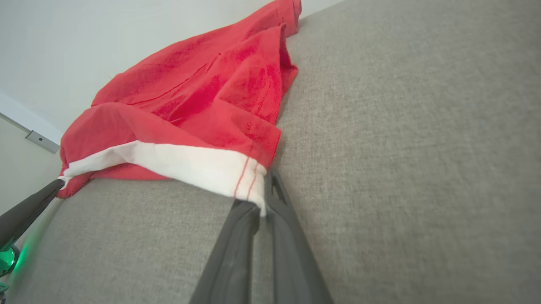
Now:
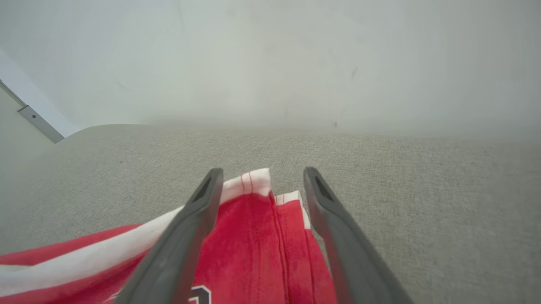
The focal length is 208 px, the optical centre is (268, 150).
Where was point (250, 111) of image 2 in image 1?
hidden
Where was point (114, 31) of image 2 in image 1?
[137, 13]
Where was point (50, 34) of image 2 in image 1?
[85, 40]
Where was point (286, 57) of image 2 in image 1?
out of view
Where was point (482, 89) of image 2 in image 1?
out of view
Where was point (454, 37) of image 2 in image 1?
out of view
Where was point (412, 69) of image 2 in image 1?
out of view
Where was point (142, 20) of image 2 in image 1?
out of view
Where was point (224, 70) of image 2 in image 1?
[231, 10]
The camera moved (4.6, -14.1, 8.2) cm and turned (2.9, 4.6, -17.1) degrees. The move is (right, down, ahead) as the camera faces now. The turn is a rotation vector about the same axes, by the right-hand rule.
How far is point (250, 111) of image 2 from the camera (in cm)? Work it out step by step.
In image 1: hidden, so can't triangulate
Depth ≈ 37.3 cm
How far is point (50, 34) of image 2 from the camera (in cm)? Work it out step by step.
In image 1: (85, 40)
Lens distortion: too large to triangulate
Depth ≈ 39.7 cm
